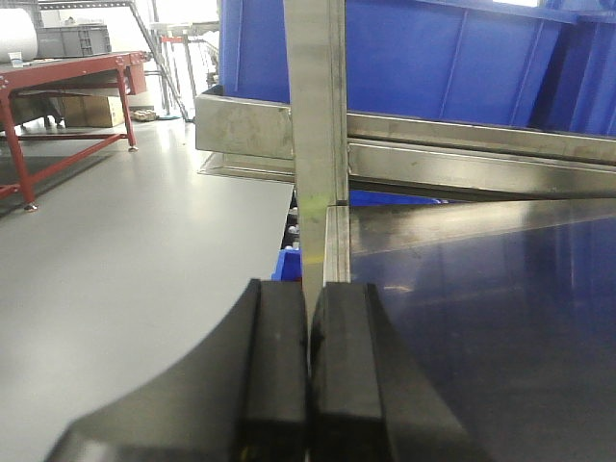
How far off is the steel upright post at (x=317, y=115) from whoever took this picture in centimetres? 54.6 cm
Work out how far the point at (x=566, y=173) is from the point at (x=311, y=414). Measure in centimetres. 59.4 cm
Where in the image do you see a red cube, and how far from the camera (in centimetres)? No red cube visible
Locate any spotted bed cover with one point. Spotted bed cover not visible
